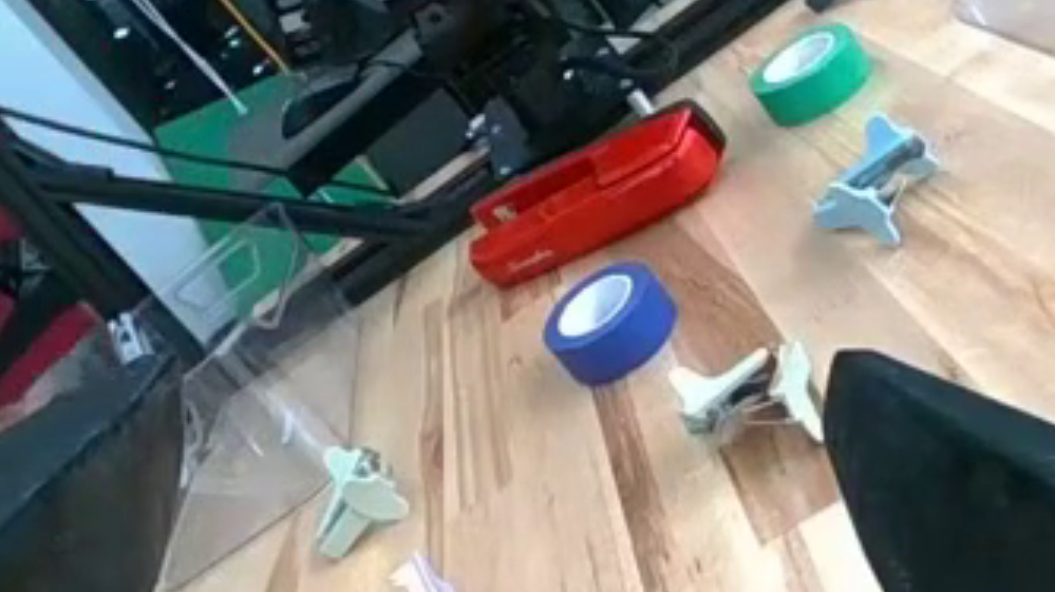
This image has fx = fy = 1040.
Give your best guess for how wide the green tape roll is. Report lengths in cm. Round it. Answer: 6 cm
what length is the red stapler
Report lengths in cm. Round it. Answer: 17 cm
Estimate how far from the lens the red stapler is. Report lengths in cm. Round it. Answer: 58 cm
